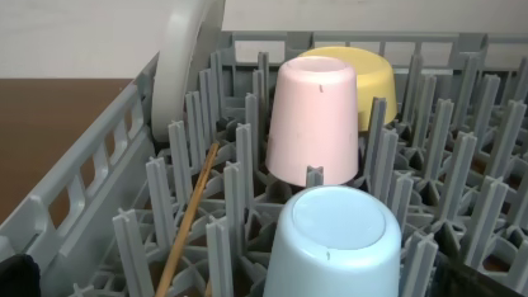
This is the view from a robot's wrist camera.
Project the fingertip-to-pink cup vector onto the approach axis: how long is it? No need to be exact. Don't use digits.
twenty centimetres
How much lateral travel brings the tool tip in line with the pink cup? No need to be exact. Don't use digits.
six centimetres to the right
